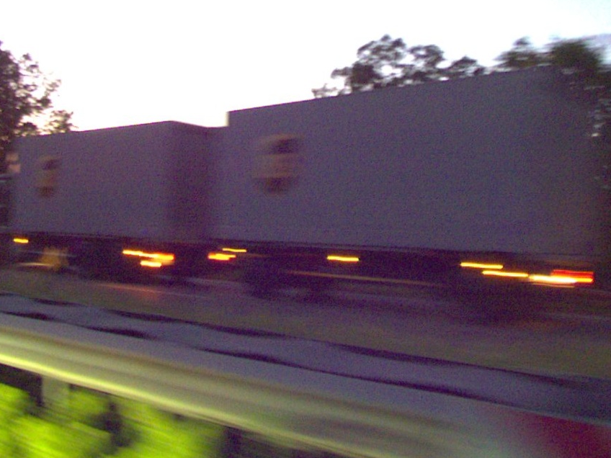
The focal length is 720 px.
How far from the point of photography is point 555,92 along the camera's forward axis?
1068 cm

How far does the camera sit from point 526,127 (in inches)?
434

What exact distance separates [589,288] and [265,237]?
6.18 m

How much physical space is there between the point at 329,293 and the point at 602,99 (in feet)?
23.3

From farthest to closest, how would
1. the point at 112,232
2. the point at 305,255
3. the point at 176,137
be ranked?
the point at 112,232
the point at 176,137
the point at 305,255

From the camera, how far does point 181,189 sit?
54.0ft

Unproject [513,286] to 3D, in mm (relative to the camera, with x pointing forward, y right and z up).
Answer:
(11229, 3174, -852)

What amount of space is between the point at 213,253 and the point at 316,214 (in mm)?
4445

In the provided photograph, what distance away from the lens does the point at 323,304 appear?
14.2 meters

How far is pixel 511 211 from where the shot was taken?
1112 cm

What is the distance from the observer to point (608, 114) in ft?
36.9

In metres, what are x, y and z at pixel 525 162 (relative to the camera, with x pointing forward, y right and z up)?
(10.97, 3.30, 0.98)

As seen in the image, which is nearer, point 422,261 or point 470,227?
point 470,227

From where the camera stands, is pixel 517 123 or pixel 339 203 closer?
pixel 517 123

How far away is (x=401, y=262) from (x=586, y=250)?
3.37m

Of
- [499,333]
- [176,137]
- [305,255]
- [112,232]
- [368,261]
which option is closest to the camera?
[499,333]

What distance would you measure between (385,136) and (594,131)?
3411 mm

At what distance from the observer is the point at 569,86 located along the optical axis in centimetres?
1058

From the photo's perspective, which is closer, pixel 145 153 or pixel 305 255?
pixel 305 255

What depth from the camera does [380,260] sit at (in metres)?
13.3

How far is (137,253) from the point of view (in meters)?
17.7

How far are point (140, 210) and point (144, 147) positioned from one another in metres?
1.50

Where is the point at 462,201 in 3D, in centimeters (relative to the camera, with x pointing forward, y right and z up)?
(1170, 251, 44)
